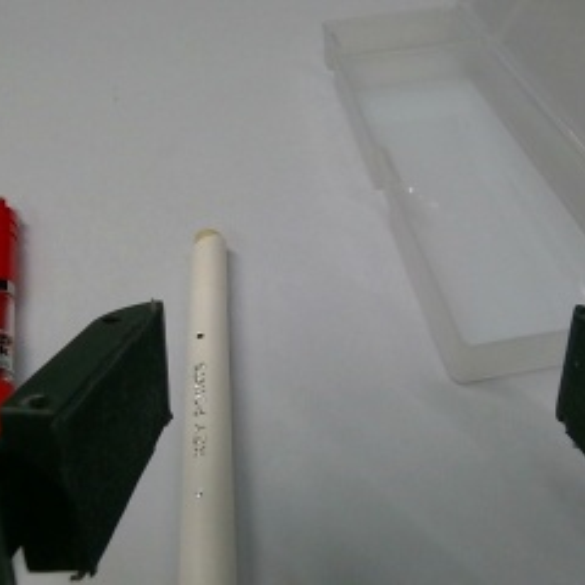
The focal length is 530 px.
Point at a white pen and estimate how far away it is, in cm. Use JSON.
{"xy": [205, 530], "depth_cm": 12.1}
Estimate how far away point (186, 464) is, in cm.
13.2
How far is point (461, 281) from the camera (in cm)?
17.9
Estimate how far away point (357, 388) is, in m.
0.154
